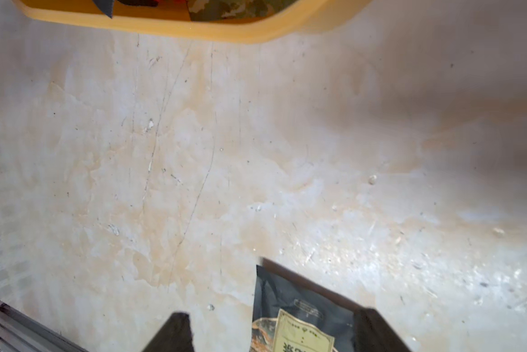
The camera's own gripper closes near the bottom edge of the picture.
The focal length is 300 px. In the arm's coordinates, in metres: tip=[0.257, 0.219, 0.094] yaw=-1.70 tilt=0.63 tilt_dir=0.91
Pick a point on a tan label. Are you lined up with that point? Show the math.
Tan label: at (303, 347)
Going straight down, the gripper lands at: (354, 240)
Gap right in the image ≈ -0.029 m
Gap up in the image ≈ -0.072 m
Image right, in the arm's axes = (cos(yaw), sin(yaw)) = (cos(-1.70), sin(-1.70)) = (-0.129, -0.992)
Image up, in the arm's axes = (-sin(yaw), cos(yaw)) = (0.992, -0.129)
Move = gap right × image right + gap up × image up = -0.029 × (-0.129, -0.992) + (-0.072) × (0.992, -0.129) = (-0.068, 0.038) m
Target = tip + move = (0.257, 0.219) + (-0.068, 0.038) = (0.189, 0.257) m
Distance to move = √((-0.068)² + 0.038²) = 0.078 m
Lined up (within 0.02 m)? 0.078 ≥ 0.02, so no
